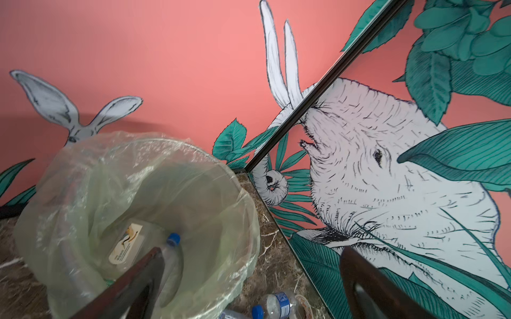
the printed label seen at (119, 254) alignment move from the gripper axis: Left: 274 mm and down: 262 mm
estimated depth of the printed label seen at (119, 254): 381 mm
